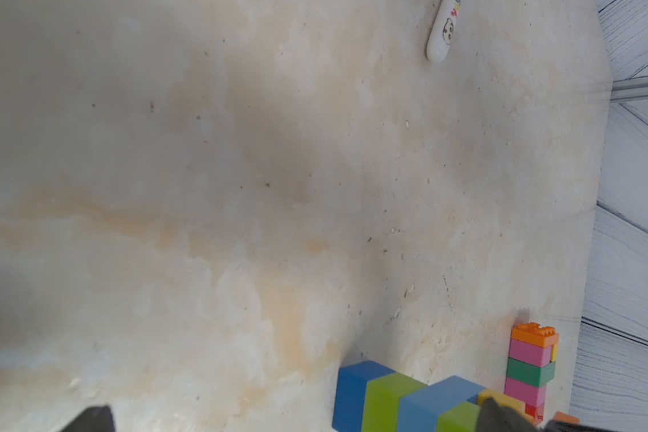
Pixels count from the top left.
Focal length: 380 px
Is the gripper currently to the right of the blue brick at (423, 405), so that it must move left? -> No
Work out how far the gripper fingertips are from the lime brick at (385, 391). [cm] Just the number. -> 11.8
Which way should the end effector shift to line up with the orange oblong plastic brick at (533, 334), left or right? -> right
